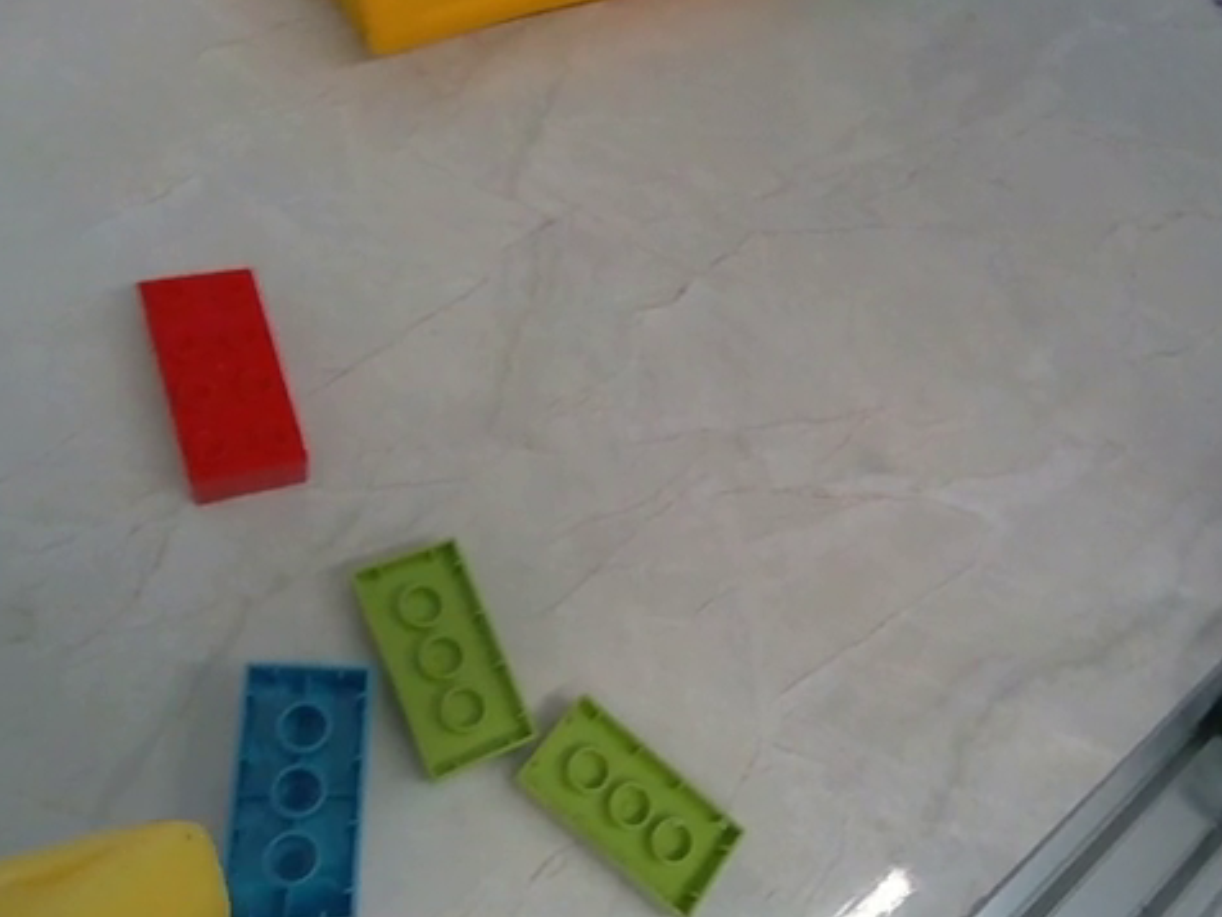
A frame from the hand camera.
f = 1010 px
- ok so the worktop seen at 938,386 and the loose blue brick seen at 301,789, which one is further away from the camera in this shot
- The worktop
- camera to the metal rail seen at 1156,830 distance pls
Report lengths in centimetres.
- 37.0 centimetres
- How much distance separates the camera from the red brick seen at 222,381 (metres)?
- 0.282 metres
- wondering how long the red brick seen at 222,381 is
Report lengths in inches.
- 2.6 inches
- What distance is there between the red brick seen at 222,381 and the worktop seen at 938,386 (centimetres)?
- 26.1 centimetres
